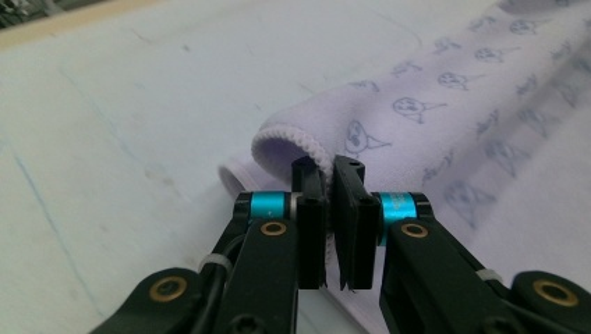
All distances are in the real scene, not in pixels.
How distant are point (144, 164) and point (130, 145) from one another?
2.1 centimetres

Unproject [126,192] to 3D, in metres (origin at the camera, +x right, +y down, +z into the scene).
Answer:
(-0.098, 0.016, 0.176)

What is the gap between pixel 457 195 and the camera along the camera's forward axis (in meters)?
0.185

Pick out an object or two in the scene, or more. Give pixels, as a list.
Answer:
- towel (418, 118)

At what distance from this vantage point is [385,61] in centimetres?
26.4

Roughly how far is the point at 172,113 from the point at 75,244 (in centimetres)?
10.3

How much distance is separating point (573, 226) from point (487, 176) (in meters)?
0.052

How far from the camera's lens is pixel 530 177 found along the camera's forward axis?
19.7cm

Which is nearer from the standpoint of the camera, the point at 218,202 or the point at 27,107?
the point at 218,202

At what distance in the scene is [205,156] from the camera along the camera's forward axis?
19.5 cm

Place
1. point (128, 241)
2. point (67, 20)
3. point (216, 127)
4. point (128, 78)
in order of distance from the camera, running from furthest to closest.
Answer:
point (67, 20) > point (128, 78) > point (216, 127) > point (128, 241)

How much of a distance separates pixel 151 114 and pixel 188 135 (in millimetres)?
36

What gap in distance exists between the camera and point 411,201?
0.084 m

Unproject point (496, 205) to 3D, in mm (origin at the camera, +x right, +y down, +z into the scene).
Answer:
(123, 24, 182)

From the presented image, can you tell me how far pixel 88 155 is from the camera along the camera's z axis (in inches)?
7.52

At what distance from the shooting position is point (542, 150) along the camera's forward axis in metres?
0.212

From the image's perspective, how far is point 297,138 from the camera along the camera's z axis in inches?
4.44

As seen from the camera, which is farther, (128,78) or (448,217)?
(128,78)
